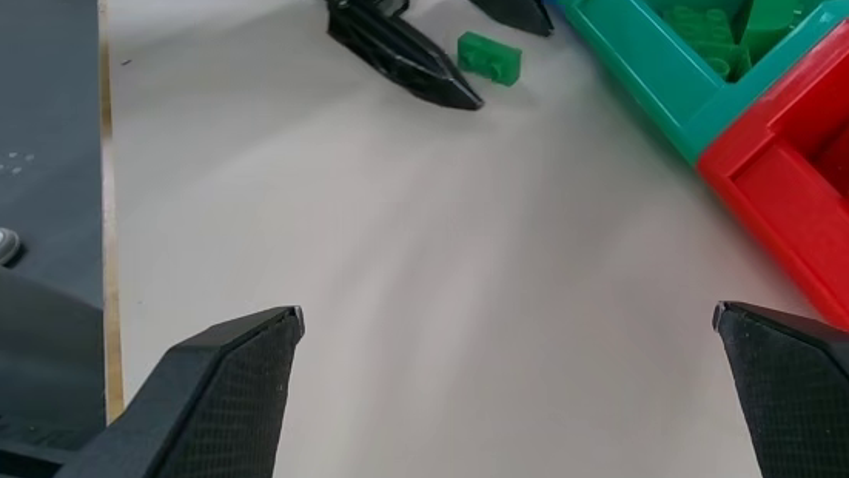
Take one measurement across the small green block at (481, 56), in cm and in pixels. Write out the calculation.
Physical span: about 3.2 cm
Edges: (458, 48), (519, 70)
Span in pixels = sqrt((519 - 458)^2 + (70 - 48)^2) = 65 px
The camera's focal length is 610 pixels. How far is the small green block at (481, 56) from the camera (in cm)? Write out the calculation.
Distance = focal length * physical span / span in pixels = 610 * 3.2 / 65 = 30.0 cm
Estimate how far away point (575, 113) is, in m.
0.284
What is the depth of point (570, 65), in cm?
30.7
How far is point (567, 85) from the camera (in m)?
0.297
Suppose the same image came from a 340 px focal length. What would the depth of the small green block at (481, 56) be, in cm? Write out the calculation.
Distance = focal length * physical span / span in pixels = 340 * 3.2 / 65 = 16.7 cm
